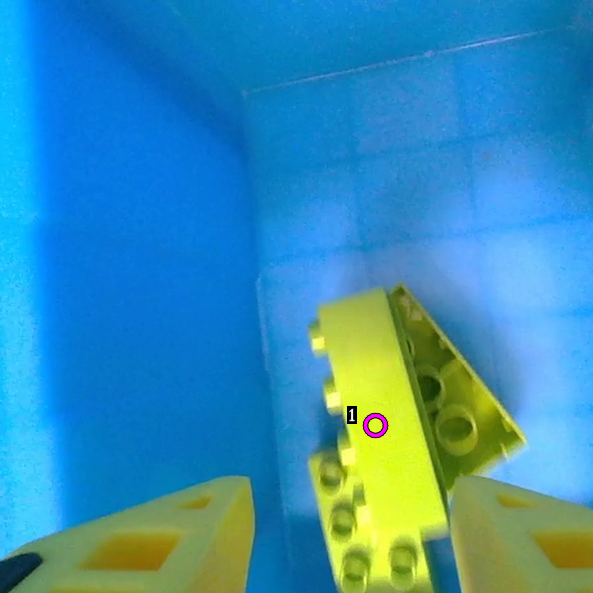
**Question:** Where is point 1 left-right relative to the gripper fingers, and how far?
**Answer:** Right 0.6 centimetres.

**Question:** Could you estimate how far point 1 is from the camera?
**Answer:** 13.1 centimetres.

